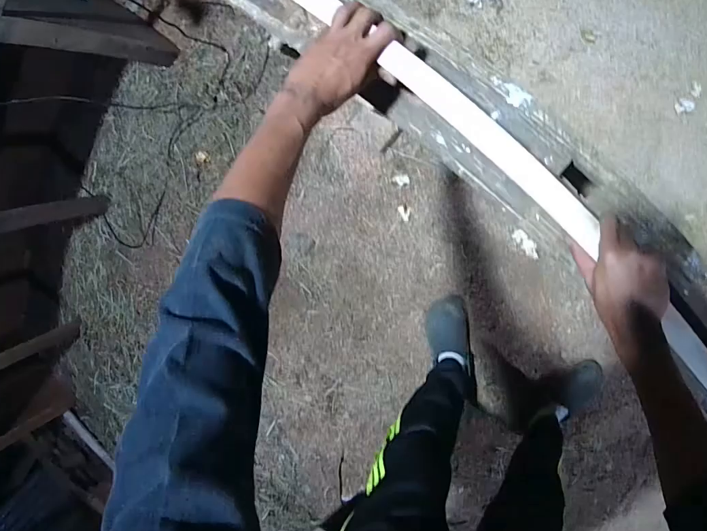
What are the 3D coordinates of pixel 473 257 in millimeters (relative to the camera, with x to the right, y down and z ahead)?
(307, -21, 1047)

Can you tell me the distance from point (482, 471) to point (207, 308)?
118.0 centimetres

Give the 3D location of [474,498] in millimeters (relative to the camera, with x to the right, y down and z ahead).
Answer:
(366, 763, 1178)

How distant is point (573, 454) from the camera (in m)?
1.031

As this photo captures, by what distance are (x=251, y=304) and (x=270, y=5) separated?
510 mm

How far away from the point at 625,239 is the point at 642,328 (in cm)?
9.7

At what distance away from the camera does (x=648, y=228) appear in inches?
16.89

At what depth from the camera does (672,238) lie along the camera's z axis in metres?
0.420

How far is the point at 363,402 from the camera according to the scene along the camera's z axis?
1.261 metres

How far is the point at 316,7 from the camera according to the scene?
1.500 ft

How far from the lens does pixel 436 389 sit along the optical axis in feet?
3.145

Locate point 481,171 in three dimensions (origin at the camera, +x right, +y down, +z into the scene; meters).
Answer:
(0.162, -0.121, 0.511)

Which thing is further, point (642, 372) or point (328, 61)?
point (328, 61)

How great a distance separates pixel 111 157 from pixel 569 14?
5.083 ft

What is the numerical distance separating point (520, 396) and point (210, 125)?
1.216 metres

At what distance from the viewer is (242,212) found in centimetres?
31.8

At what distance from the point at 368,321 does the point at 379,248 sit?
211 millimetres

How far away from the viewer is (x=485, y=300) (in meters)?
1.058

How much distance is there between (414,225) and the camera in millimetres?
1080
